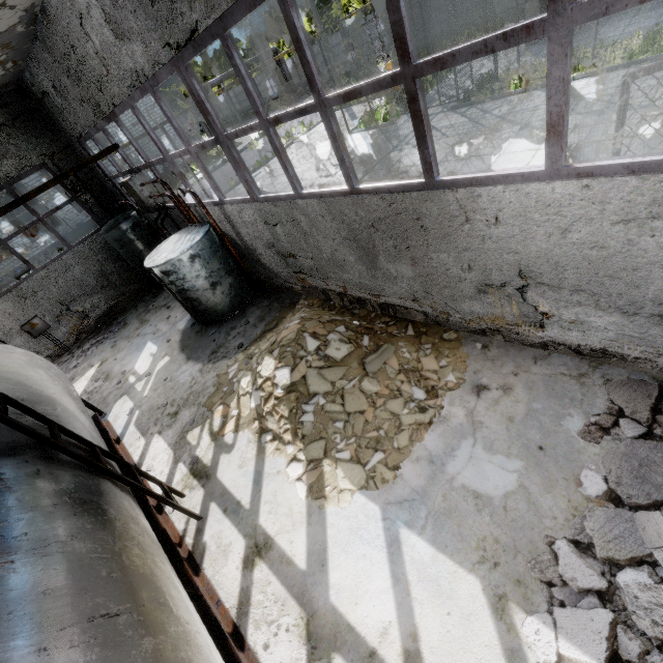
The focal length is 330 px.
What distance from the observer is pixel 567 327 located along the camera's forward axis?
14.4 feet

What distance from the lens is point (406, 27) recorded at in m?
3.13

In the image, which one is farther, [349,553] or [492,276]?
[492,276]

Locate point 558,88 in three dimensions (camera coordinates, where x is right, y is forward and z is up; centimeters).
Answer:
(190, 276, 203)

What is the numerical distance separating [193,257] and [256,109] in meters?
4.21

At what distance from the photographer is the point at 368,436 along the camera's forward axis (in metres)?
5.00

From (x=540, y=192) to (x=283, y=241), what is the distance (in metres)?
5.05

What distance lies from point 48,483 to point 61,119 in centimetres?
1186

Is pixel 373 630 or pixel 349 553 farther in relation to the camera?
pixel 349 553

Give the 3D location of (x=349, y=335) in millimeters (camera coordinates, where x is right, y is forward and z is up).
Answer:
(333, 6082, -67)

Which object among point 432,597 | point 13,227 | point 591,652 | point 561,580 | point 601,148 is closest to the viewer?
point 591,652

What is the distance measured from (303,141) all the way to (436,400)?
73.0ft

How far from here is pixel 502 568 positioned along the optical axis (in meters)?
3.43

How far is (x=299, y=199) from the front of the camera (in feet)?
19.3

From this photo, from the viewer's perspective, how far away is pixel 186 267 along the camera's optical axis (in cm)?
823

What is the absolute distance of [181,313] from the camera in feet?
35.4

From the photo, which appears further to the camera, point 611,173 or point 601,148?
point 601,148

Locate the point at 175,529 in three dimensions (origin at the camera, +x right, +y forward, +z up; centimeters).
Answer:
(-247, 525, -314)

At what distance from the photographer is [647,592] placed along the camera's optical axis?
2893mm

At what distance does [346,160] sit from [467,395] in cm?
382

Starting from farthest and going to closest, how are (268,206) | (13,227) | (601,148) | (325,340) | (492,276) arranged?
(13,227) > (601,148) > (268,206) > (325,340) > (492,276)

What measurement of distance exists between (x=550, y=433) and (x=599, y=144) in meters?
8.17

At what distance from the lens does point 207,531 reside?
5.04 m
